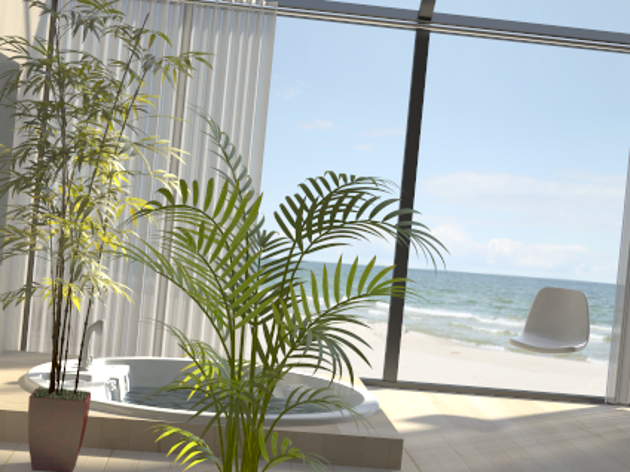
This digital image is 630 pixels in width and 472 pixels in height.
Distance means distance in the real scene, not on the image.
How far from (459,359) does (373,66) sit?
13.6 ft

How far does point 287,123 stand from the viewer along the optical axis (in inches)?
696

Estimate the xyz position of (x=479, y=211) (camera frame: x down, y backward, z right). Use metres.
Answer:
(-0.33, -17.75, 2.23)

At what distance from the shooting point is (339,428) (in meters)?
5.43

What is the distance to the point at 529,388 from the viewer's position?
58.3ft

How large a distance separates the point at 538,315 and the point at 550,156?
1064 cm

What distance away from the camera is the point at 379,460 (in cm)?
530

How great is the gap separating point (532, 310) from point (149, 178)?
224 centimetres

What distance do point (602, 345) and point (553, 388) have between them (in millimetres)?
879

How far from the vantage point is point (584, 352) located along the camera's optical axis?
1765 cm

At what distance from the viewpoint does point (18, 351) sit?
6789 mm

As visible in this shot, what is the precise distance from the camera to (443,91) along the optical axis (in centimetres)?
1773

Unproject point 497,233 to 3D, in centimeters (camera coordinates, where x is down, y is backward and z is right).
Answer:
(-3, -1775, 247)

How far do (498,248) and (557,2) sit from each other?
135 inches

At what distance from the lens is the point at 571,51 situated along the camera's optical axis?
1757cm

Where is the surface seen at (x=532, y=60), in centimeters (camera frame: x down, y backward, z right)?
(-238, -1763, 294)

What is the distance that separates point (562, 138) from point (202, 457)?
47.7 feet

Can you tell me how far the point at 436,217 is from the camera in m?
17.8
